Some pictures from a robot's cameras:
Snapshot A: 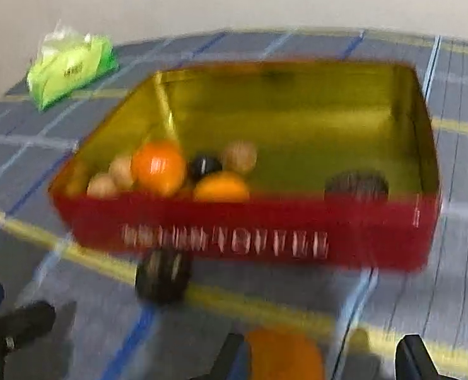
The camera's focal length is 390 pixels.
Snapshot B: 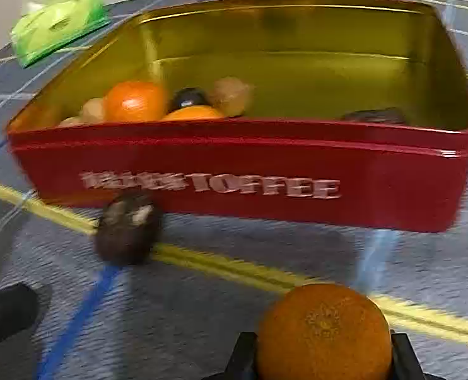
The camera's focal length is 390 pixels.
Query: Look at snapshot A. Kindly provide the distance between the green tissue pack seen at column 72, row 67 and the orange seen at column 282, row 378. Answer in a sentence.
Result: From the green tissue pack seen at column 72, row 67 to the orange seen at column 282, row 378 it is 52.2 cm.
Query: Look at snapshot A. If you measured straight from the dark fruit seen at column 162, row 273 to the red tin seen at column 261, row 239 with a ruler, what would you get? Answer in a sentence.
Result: The estimated distance from the red tin seen at column 261, row 239 to the dark fruit seen at column 162, row 273 is 5.5 cm.
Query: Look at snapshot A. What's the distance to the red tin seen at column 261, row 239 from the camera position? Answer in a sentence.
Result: The picture puts the red tin seen at column 261, row 239 at a depth of 19.8 cm.
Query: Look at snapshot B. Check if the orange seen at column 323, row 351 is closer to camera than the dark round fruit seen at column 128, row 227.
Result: Yep
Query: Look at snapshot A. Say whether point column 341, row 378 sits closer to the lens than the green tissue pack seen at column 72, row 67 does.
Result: Yep
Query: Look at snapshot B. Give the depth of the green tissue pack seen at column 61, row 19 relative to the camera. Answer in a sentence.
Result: The distance from the camera to the green tissue pack seen at column 61, row 19 is 45.7 cm.
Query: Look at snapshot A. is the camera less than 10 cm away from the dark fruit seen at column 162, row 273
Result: Nope
